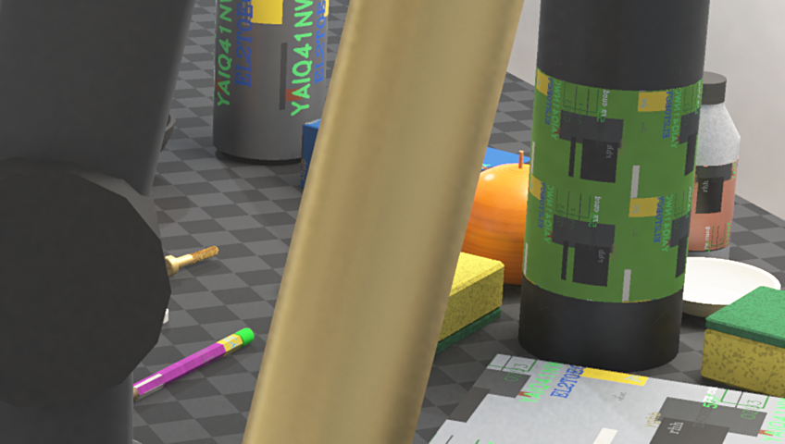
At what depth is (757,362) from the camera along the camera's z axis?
1241 millimetres

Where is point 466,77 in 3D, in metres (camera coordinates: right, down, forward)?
(0.019, -0.038, 0.624)

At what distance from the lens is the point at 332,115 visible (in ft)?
2.081

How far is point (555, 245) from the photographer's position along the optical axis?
4.117ft

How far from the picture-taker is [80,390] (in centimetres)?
85.6

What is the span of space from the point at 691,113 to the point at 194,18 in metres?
0.810

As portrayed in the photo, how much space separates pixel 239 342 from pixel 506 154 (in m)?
0.288

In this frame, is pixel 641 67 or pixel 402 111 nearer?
pixel 402 111

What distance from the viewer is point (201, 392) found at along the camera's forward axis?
1.214m

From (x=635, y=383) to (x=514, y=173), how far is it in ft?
0.629

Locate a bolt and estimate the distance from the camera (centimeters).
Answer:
[189,259], 138.5 centimeters

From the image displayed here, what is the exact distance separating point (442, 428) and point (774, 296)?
0.233m

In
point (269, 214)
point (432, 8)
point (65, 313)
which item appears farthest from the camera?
point (269, 214)

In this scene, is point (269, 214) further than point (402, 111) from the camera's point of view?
Yes

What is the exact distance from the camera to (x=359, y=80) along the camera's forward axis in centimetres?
62.7

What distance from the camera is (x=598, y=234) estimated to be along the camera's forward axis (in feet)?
4.074

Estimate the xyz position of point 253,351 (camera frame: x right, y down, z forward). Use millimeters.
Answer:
(-74, 69, 1271)

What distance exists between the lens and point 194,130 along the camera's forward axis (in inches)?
65.48
